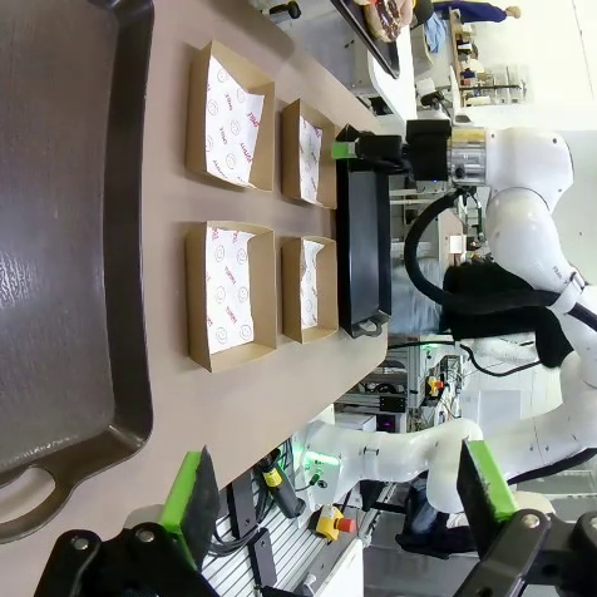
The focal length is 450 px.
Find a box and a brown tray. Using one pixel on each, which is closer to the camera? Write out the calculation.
Box: pixel (261, 247), depth ≈ 52.0 cm
Brown tray: pixel (47, 391), depth ≈ 26.7 cm
Compare the depths: 26.7 < 52.0
Answer: brown tray
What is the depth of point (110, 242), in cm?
31.9
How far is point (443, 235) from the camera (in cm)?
250.5
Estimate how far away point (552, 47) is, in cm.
373.1
